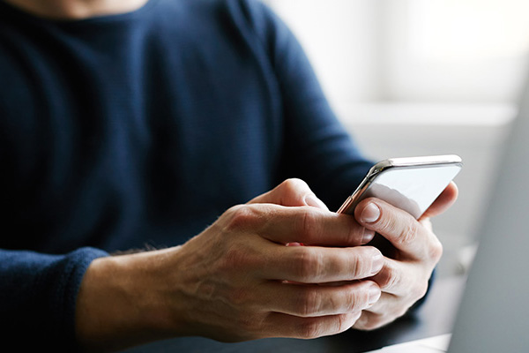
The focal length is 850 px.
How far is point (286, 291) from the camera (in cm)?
57.0
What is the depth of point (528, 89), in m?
0.406
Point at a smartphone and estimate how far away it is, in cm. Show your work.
Pixel: (406, 183)
Opposite edges: (338, 210), (462, 166)
Apparent span = √((462 - 338)² + (210 - 166)²) = 132 px
Actual span ≈ 8.8 cm
Distance from the camera = focal length · actual span / apparent span = 850 · 8.8 / 132 = 56.7 cm
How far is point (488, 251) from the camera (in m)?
0.413
